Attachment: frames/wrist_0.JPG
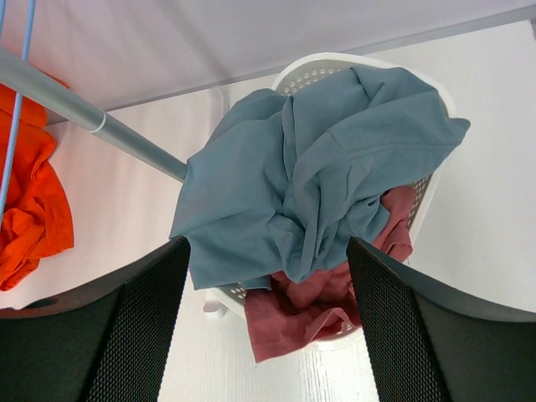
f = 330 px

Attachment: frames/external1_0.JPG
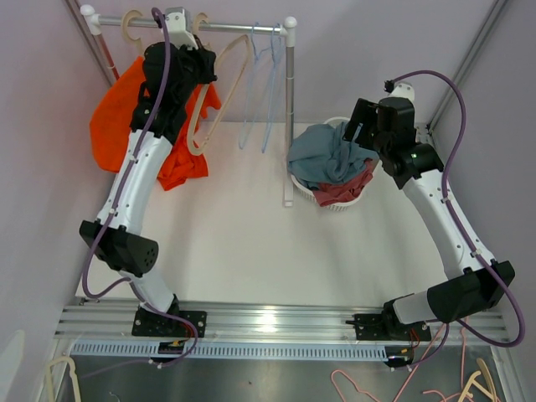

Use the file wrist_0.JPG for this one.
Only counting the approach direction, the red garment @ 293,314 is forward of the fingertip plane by 2.1 inches.
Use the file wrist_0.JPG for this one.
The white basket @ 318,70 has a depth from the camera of 17.8 inches.
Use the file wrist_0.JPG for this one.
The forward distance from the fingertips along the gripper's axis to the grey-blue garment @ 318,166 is 4.9 inches.
